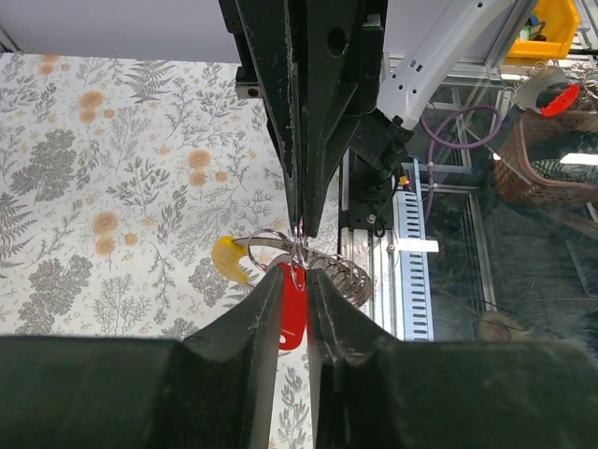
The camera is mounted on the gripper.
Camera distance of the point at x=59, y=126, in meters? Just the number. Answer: 0.659
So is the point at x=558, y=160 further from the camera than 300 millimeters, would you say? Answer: Yes.
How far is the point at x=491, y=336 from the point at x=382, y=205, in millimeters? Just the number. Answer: 241
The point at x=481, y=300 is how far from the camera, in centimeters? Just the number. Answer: 51.6
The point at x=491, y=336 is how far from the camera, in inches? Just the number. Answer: 19.4
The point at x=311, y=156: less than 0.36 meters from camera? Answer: Yes.
